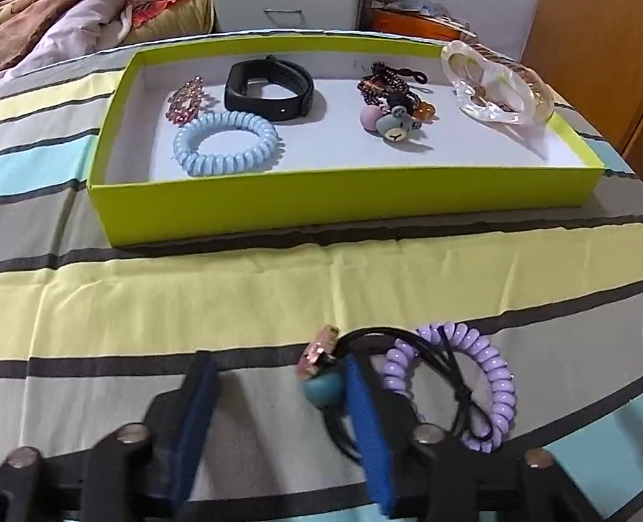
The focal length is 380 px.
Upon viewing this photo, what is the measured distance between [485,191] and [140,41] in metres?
0.798

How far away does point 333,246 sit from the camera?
0.161 m

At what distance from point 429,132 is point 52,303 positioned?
0.226 m

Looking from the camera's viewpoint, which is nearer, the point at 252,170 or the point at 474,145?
the point at 252,170

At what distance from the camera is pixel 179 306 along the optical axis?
0.441 feet

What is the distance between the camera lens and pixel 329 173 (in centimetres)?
14.1

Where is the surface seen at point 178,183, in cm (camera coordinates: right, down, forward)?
(-5.0, -2.8, 12.8)

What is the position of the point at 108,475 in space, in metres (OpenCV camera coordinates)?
(-0.040, 0.042, 0.057)

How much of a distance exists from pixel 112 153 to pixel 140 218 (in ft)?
0.151

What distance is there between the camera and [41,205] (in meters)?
0.157

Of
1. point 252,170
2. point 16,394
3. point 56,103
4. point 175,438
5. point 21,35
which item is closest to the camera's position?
point 175,438

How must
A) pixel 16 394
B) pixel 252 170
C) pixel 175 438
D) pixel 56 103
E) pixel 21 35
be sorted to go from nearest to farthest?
1. pixel 175 438
2. pixel 16 394
3. pixel 252 170
4. pixel 56 103
5. pixel 21 35

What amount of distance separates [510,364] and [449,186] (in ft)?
0.261

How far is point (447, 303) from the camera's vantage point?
0.150 meters

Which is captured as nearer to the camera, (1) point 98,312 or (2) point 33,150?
(1) point 98,312

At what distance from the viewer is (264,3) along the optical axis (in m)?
0.818

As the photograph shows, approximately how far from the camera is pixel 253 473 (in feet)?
0.338

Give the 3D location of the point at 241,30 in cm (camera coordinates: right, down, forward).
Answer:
(-19.9, -62.5, 88.3)

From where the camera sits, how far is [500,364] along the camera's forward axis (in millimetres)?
127

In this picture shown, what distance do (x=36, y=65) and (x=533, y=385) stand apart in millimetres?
655

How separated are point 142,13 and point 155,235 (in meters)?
0.836

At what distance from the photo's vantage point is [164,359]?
0.121 m

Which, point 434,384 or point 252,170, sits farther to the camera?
point 252,170
